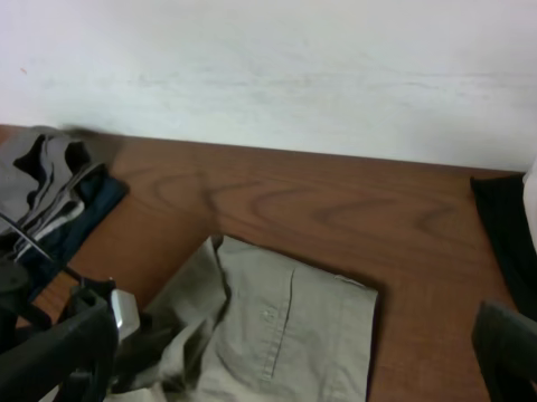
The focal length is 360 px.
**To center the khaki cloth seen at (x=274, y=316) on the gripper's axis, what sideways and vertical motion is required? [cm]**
left: 2.4 cm and down: 25.2 cm

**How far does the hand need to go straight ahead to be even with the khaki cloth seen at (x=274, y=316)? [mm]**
282 mm

